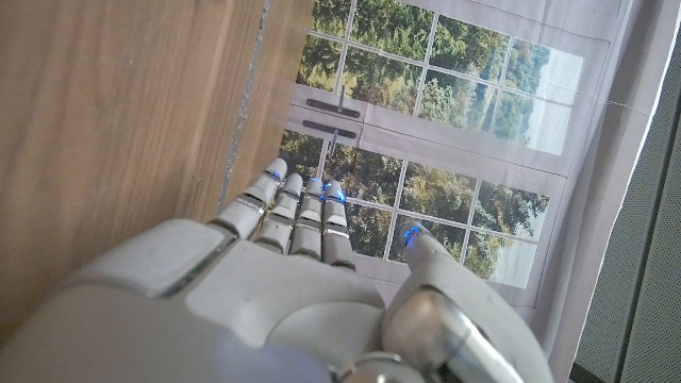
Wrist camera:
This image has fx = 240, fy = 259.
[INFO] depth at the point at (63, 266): 11.6 centimeters
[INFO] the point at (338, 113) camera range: 55.8 centimeters
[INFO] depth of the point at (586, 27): 59.7 centimeters
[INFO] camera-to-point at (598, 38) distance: 60.0 centimeters
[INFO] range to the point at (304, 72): 54.8 centimeters
